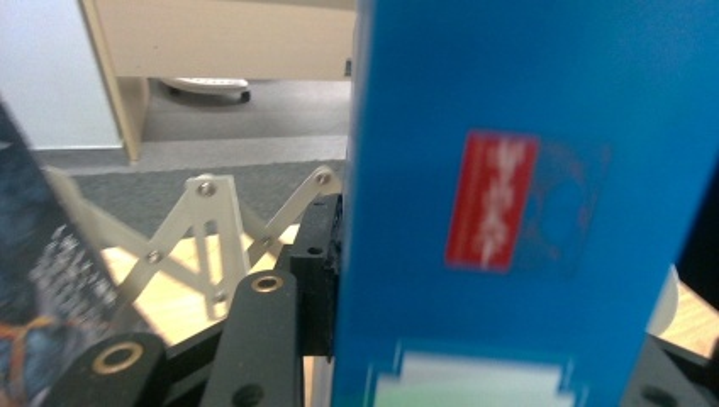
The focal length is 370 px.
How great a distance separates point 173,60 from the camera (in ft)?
3.998

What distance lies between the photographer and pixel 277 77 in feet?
4.503

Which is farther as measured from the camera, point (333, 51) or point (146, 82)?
point (146, 82)

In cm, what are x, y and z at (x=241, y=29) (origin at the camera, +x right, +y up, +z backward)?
(-39.5, 58.1, -122.2)

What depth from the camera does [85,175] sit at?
4.235ft

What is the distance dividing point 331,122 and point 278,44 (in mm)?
596

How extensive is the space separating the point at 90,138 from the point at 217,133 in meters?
0.471

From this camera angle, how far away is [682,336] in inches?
14.45

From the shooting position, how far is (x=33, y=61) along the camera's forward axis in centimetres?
108.1

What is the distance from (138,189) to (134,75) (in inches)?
15.03

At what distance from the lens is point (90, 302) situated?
18.0 centimetres

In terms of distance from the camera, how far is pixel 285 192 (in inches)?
55.05

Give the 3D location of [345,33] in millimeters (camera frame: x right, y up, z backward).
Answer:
(-55, 623, -1339)

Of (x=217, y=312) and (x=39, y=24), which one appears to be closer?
(x=217, y=312)

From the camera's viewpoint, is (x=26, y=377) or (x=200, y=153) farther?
(x=200, y=153)

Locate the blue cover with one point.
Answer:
(524,195)

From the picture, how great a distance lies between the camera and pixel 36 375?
140 millimetres

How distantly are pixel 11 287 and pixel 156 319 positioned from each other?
6.90 inches
